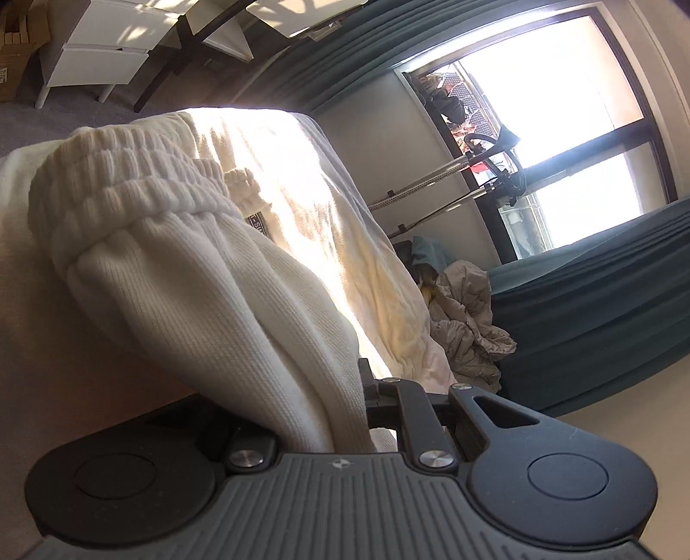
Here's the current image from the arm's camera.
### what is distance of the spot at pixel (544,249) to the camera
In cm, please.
166.2cm

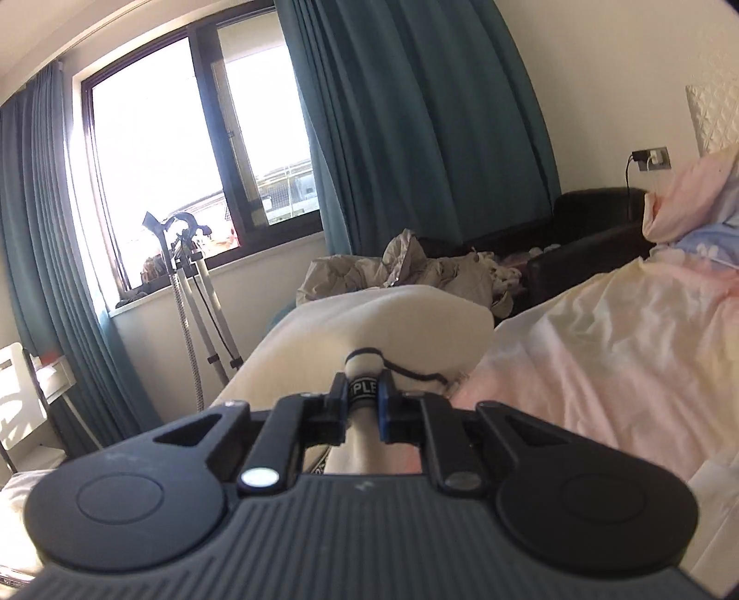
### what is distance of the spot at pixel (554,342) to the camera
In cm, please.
43.0cm

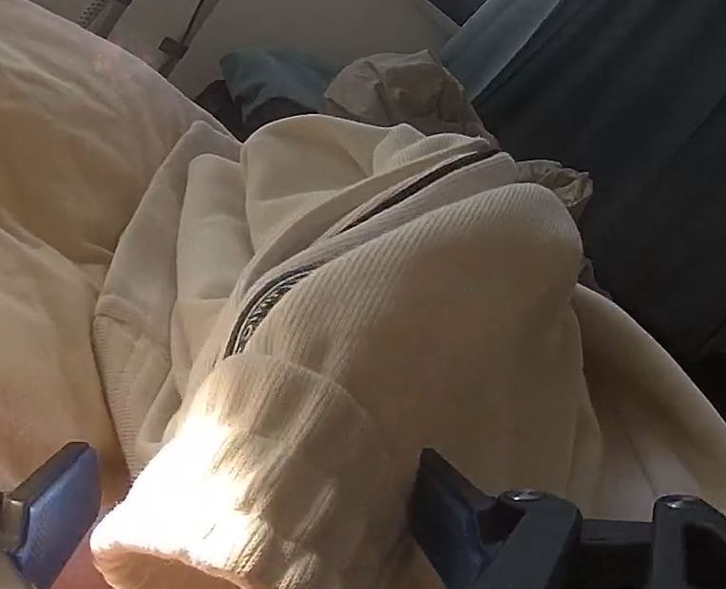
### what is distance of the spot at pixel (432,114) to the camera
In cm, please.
128.0cm

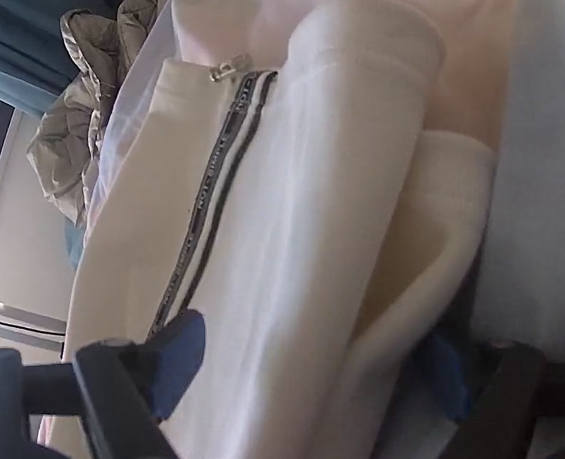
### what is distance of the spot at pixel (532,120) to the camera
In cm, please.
11.5cm

